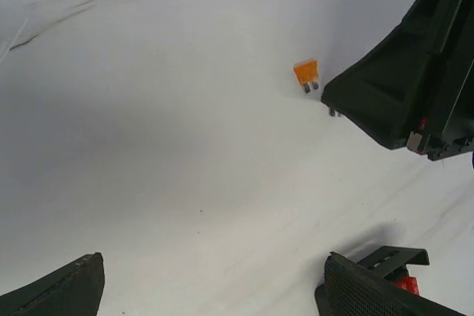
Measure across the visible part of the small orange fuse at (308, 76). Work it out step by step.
True size ≈ 2.0 cm
Opposite edges: (303, 61), (314, 89)
Size in pixels = √((314 − 303)² + (89 − 61)²) = 30 px
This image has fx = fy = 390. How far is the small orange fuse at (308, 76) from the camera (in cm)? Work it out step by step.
Depth = focal length × true size ÷ size in pixels = 390 × 2.0 ÷ 30 = 26.0 cm
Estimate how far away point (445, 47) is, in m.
0.186
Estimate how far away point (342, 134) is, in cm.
28.8
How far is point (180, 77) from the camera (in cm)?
22.3
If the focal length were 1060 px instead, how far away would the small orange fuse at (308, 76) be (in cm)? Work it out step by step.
Depth = focal length × true size ÷ size in pixels = 1060 × 2.0 ÷ 30 = 70.7 cm
